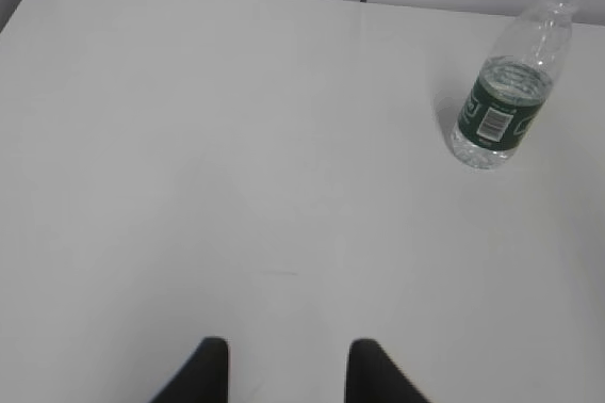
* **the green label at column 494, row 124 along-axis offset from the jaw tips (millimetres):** 352
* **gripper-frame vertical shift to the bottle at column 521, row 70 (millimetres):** 35 up
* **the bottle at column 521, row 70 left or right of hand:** right
